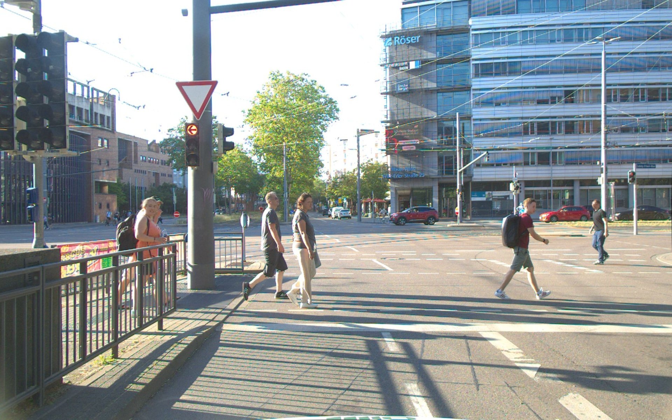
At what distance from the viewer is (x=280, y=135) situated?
244 feet

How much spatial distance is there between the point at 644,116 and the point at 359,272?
60.1m

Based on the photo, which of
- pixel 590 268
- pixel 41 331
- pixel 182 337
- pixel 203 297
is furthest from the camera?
pixel 590 268

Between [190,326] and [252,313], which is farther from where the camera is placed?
[252,313]

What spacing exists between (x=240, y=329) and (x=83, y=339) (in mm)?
2791

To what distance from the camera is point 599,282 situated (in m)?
12.2

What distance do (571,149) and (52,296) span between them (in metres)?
65.2

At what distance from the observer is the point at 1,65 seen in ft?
22.2

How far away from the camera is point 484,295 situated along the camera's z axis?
1019cm

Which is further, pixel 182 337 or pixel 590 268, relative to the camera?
pixel 590 268

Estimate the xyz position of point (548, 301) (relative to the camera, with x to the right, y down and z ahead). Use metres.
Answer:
(3.52, 1.54, 9.62)

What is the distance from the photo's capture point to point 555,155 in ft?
208

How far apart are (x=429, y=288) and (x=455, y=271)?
3.41 m

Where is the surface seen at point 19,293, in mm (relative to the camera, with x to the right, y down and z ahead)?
(-2140, 551, 3757)

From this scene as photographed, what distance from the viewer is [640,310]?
882cm

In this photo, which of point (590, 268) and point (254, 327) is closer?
point (254, 327)

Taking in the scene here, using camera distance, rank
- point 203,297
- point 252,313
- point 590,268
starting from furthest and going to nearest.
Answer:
point 590,268
point 203,297
point 252,313

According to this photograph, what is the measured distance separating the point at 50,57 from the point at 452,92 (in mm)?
63108

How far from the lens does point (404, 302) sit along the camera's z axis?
31.4 feet

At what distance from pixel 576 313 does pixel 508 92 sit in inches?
2320

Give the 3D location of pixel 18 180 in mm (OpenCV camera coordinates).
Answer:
(-38681, -2995, 67601)

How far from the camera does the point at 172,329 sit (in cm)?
698

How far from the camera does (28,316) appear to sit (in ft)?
13.0
